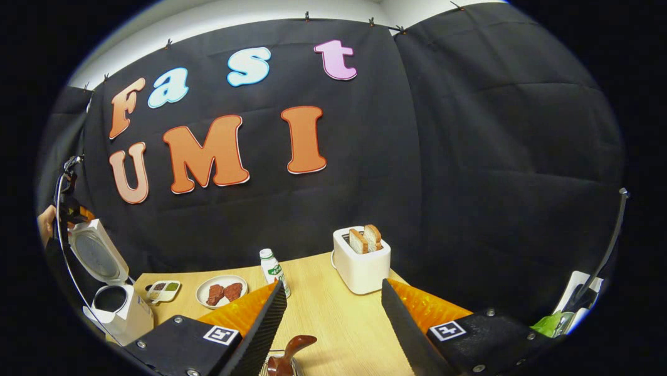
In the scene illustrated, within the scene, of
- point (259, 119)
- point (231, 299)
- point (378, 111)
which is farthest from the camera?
point (378, 111)

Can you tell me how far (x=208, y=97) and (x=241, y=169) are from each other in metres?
0.402

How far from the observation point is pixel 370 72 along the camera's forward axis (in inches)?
32.56

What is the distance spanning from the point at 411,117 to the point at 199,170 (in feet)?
3.375

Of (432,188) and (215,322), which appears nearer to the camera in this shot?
(215,322)

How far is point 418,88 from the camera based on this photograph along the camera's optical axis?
2.814 feet

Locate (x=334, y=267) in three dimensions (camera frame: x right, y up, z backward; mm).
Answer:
(5, -334, -693)

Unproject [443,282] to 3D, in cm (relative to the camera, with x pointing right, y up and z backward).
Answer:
(57.2, -54.2, -81.8)

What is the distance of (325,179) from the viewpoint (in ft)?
2.764

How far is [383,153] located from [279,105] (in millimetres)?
521

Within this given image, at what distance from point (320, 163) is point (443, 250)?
74.8cm

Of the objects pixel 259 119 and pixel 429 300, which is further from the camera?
pixel 259 119

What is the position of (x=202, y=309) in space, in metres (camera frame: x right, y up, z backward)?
(-0.434, -0.451, -0.437)

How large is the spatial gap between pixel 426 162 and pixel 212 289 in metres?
1.120

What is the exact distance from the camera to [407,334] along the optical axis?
2.90 inches

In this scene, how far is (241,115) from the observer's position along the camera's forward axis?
0.709m

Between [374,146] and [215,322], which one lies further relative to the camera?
[374,146]

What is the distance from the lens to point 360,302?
0.484m

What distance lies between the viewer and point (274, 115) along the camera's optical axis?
747mm

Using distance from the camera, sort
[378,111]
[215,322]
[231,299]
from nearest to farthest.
[215,322]
[231,299]
[378,111]

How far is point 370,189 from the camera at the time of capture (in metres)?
0.900

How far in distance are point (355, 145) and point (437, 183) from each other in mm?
435

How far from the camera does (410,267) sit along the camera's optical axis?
3.353 feet
